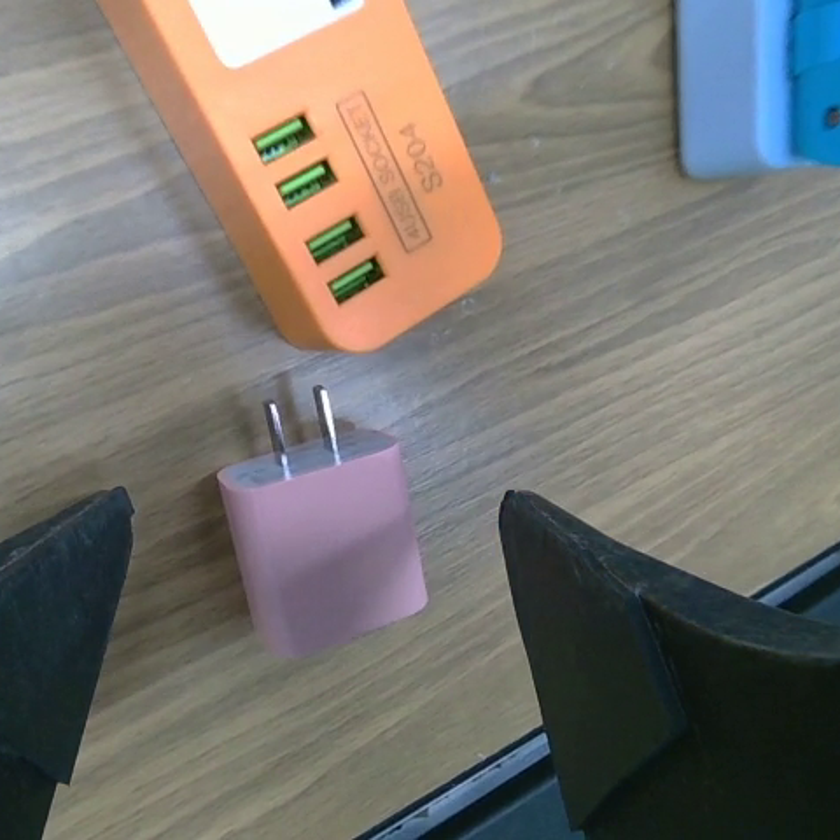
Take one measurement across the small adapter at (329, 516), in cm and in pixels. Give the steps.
Real size: about 4.1 cm
Edge pixels: (233, 541), (407, 497)
Size in the image = sqrt((407 - 233)^2 + (541 - 497)^2) = 179 px
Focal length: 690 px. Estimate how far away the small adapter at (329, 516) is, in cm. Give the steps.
Distance = focal length * real size / size in the image = 690 * 4.1 / 179 = 15.8 cm
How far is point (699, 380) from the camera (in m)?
0.222
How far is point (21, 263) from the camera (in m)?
0.146
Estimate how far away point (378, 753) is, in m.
0.199
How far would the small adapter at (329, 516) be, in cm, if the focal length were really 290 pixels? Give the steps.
Distance = focal length * real size / size in the image = 290 * 4.1 / 179 = 6.6 cm
